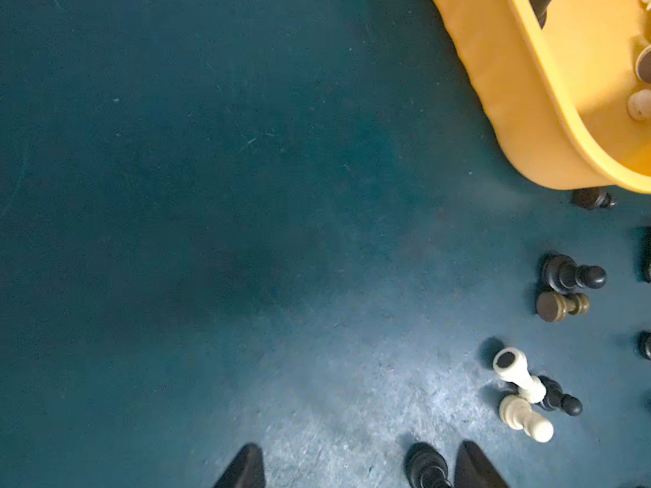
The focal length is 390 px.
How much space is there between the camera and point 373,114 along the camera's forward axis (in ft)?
0.653

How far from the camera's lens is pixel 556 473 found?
0.201 meters

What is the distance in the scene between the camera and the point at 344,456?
188 millimetres

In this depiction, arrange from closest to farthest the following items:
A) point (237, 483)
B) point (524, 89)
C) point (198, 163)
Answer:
point (237, 483), point (524, 89), point (198, 163)

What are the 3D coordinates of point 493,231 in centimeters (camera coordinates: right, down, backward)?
(9.2, -0.7, -20.4)

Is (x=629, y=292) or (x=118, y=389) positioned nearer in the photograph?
(x=118, y=389)

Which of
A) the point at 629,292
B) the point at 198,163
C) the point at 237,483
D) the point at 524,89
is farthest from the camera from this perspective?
the point at 629,292

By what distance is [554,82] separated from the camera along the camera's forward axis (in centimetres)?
14.1

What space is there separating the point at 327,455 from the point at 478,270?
11.7 cm

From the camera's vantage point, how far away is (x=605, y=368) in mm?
207

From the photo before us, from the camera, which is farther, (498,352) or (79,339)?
(498,352)

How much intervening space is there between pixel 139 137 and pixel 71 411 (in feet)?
0.380

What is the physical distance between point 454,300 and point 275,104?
0.130 m

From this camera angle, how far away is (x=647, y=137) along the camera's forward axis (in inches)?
8.23

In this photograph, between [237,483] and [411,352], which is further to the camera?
[411,352]

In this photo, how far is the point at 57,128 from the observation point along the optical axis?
181 millimetres

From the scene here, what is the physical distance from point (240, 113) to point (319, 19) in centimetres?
6.0

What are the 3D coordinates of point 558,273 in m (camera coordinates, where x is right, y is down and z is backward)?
(0.126, 0.015, -0.197)

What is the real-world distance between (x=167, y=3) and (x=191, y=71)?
0.031 m

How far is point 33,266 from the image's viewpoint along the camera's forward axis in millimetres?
176

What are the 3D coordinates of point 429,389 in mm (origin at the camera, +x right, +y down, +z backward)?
(54, 70, -195)

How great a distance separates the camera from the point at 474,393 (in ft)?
0.647

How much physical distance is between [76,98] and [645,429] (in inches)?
13.34
